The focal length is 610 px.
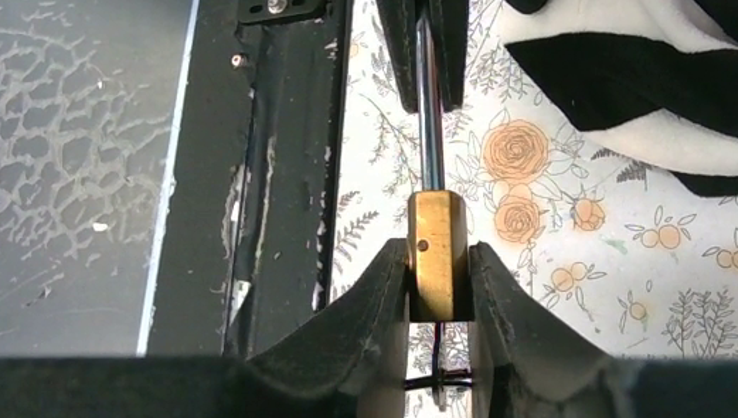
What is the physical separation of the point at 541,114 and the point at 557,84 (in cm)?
3.7

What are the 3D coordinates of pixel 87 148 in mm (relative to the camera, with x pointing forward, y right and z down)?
(489, -211, -47)

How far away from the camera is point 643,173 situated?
32.1 centimetres

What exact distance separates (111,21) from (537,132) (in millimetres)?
364

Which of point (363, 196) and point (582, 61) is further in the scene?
point (363, 196)

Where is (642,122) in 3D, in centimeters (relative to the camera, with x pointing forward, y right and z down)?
(28.8, 13.6, -4.3)

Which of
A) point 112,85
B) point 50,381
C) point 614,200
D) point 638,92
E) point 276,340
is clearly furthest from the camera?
point 112,85

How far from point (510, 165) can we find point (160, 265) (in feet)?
0.798

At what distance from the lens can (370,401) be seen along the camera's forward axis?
6.2cm

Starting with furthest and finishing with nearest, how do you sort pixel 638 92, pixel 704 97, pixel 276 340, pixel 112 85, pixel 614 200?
1. pixel 112 85
2. pixel 276 340
3. pixel 614 200
4. pixel 638 92
5. pixel 704 97

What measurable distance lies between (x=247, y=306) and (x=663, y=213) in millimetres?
255

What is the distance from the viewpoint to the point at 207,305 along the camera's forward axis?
1.342 ft

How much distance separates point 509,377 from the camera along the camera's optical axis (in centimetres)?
7.2

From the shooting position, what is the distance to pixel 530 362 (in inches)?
2.99

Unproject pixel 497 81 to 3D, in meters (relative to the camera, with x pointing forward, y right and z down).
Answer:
(0.369, 0.080, -0.079)

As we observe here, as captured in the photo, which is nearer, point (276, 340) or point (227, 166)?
point (276, 340)

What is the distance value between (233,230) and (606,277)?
23.8cm

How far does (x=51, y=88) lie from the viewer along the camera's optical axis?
0.523 metres

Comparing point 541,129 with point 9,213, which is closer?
point 541,129

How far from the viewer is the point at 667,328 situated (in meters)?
0.299

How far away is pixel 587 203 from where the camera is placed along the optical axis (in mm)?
330

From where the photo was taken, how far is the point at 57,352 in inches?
17.67

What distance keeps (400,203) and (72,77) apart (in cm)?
30.9
